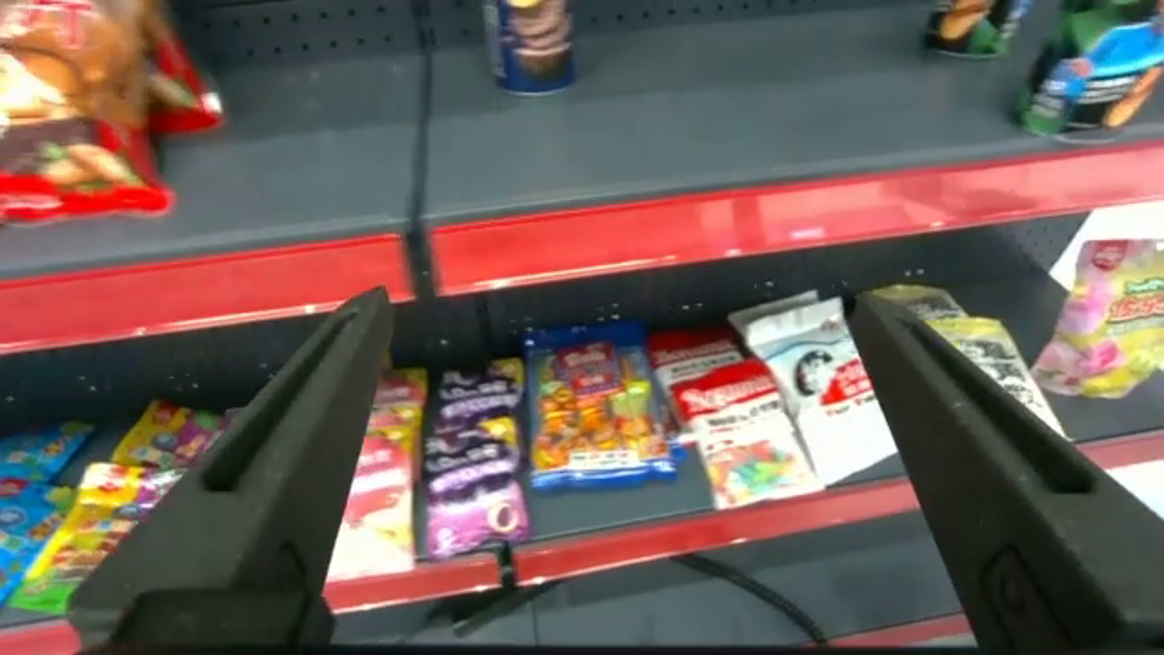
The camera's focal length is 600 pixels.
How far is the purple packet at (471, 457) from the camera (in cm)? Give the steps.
True span ≈ 11.0 cm
Opposite edges: (424, 460), (518, 456)
Span in pixels = √((518 − 424)² + (460 − 456)²) = 94 px
Depth = focal length × true span ÷ span in pixels = 600 × 11.0 ÷ 94 = 70.2 cm
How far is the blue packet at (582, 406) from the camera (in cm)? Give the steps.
True span ≈ 15.3 cm
Opposite edges: (529, 411), (658, 401)
Span in pixels = √((658 − 529)² + (411 − 401)²) = 129 px
Depth = focal length × true span ÷ span in pixels = 600 × 15.3 ÷ 129 = 71.2 cm
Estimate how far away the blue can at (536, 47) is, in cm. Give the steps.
True span ≈ 6.2 cm
Opposite edges: (490, 47), (571, 47)
Span in pixels = 571 − 490 = 81 px
Depth = focal length × true span ÷ span in pixels = 600 × 6.2 ÷ 81 = 45.9 cm
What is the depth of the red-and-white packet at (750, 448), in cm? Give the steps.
True span ≈ 16.6 cm
Opposite edges: (718, 368), (771, 500)
Span in pixels = √((771 − 718)² + (500 − 368)²) = 142 px
Depth = focal length × true span ÷ span in pixels = 600 × 16.6 ÷ 142 = 70.1 cm
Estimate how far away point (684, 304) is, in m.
0.824
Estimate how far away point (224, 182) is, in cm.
38.6
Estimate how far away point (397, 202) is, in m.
0.355
